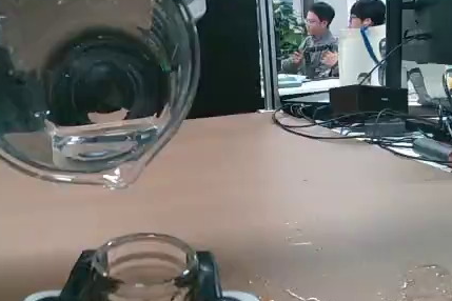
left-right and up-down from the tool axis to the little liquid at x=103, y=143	2.5 cm to the left; 4.2 cm up.
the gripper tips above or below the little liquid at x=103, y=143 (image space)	Below.
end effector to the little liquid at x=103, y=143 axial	5.2 cm.
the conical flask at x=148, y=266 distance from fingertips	0.2 cm.
